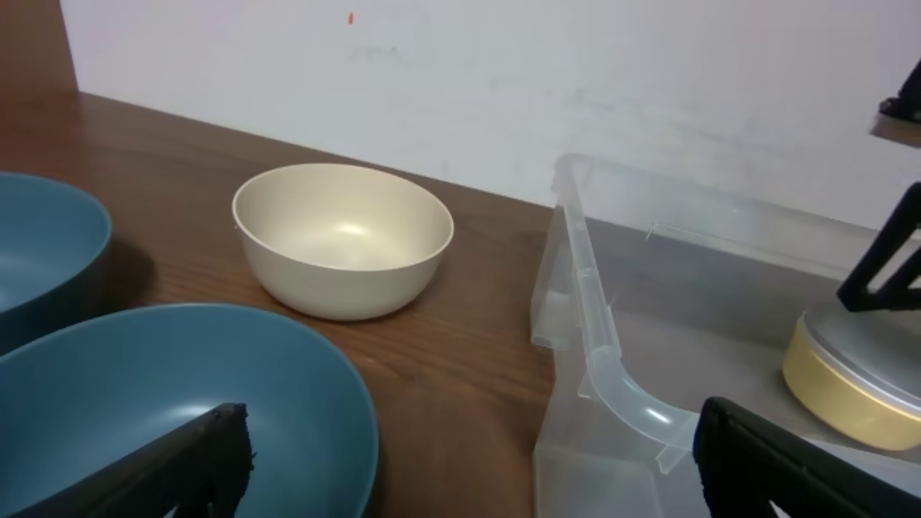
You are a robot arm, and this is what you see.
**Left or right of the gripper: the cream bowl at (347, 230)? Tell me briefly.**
Confirmed: left.

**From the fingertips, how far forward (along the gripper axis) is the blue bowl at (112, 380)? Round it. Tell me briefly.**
About 0.12 m along the axis.

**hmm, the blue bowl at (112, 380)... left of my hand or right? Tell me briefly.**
Left.

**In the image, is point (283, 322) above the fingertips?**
Yes.

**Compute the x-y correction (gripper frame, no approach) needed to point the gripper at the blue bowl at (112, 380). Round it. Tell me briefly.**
You'd move 0.18 m left and 0.09 m down.

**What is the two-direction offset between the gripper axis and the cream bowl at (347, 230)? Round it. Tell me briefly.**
You'd move 0.11 m left and 0.10 m down.

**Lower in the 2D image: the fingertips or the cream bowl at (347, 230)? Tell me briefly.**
In the 2D image, the fingertips appear lower than the cream bowl at (347, 230).

